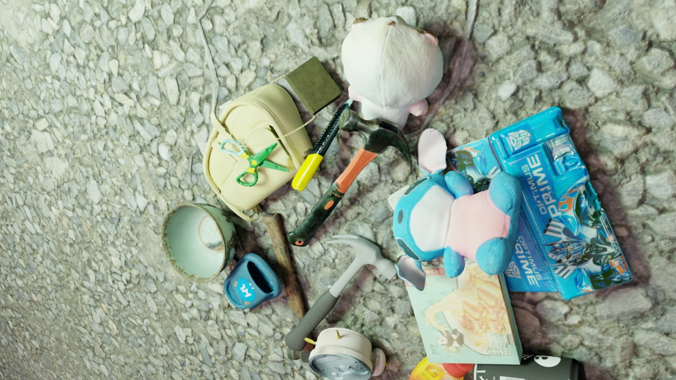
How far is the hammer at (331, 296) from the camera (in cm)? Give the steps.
Opposite edges: (286, 344), (391, 260)
Physical size across the view: about 24.9 cm
Apparent size = sqrt((391 - 286)^2 + (344 - 260)^2) = 134 px
Focal length: about 480 px
Distance = focal length * physical size / apparent size = 480 * 24.9 / 134 = 89.2 cm
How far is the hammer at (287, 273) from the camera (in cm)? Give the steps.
Opposite edges: (271, 213), (302, 317)
Physical size across the view: about 21.6 cm
Apparent size = sqrt((302 - 271)^2 + (317 - 213)^2) = 109 px
Distance = focal length * physical size / apparent size = 480 * 21.6 / 109 = 95.1 cm
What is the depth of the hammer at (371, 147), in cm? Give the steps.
Opposite edges: (354, 111), (294, 245)
Physical size across the view: about 24.0 cm
Apparent size = sqrt((354 - 294)^2 + (245 - 111)^2) = 147 px
Distance = focal length * physical size / apparent size = 480 * 24.0 / 147 = 78.4 cm
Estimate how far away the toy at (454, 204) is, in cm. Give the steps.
Opposite edges: (424, 130), (423, 289)
Physical size across the view: about 21.4 cm
Apparent size = sqrt((424 - 423)^2 + (289 - 130)^2) = 159 px
Distance = focal length * physical size / apparent size = 480 * 21.4 / 159 = 64.6 cm
